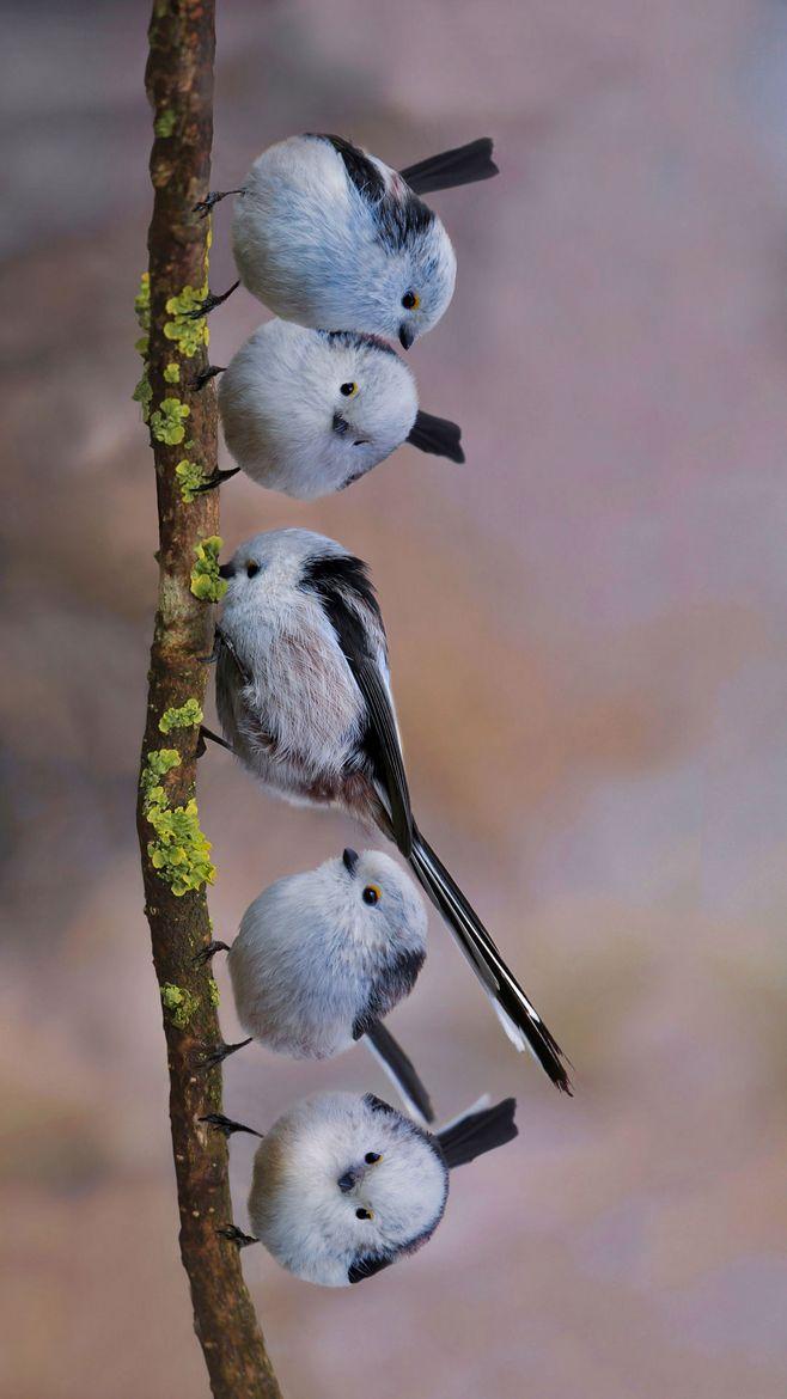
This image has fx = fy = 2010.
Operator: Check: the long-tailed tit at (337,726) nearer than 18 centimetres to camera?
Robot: nope
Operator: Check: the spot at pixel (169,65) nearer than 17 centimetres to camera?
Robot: nope
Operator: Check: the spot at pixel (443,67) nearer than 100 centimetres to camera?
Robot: yep
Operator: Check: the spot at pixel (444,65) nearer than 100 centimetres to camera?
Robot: yep
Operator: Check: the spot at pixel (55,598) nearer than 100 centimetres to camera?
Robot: yep
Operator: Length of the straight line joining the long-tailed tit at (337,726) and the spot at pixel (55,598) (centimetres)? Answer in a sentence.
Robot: The 3D distance between the long-tailed tit at (337,726) and the spot at pixel (55,598) comes to 16.7 centimetres.
